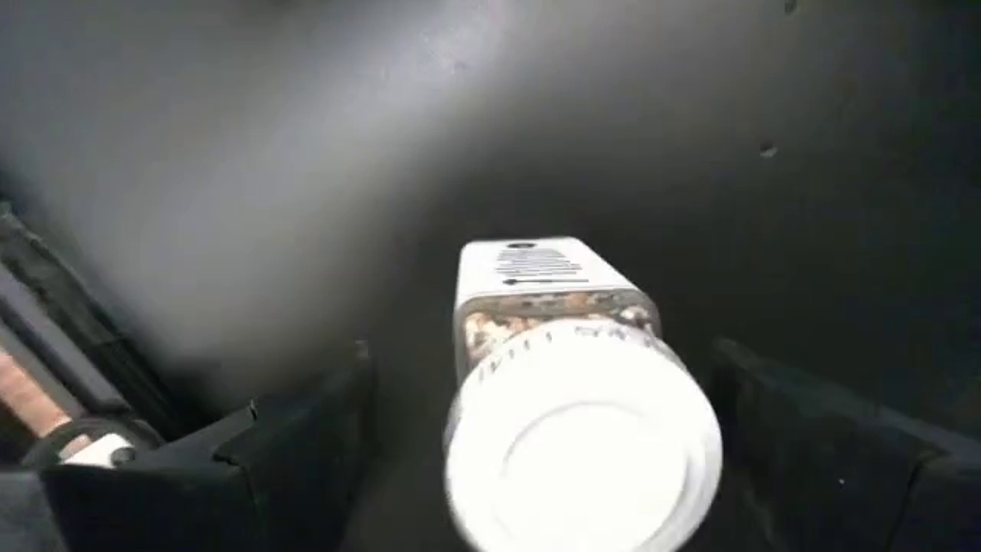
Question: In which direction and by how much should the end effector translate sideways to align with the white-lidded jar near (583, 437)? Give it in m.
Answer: right 0.004 m

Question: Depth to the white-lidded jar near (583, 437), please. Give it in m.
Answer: ~0.078 m

